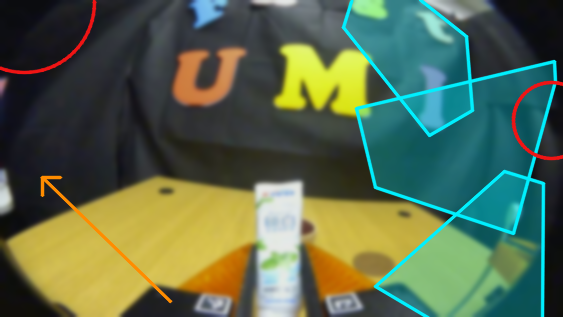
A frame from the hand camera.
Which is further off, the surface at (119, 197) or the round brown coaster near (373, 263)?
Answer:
surface at (119, 197)
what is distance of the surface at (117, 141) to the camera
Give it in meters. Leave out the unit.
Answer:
0.588
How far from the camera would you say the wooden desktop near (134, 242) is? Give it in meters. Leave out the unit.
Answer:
0.250
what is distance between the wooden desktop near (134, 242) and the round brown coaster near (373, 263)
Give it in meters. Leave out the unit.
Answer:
0.445
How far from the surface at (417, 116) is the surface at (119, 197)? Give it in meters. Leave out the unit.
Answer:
1.036
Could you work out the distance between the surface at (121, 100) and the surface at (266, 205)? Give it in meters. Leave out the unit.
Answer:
0.832
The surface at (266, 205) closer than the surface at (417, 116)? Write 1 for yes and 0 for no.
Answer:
1
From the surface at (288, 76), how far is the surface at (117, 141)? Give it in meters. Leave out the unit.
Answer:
0.729
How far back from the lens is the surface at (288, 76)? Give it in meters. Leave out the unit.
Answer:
0.624
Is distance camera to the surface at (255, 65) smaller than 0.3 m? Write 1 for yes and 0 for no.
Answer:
0
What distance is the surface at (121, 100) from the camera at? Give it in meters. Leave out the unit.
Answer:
0.571
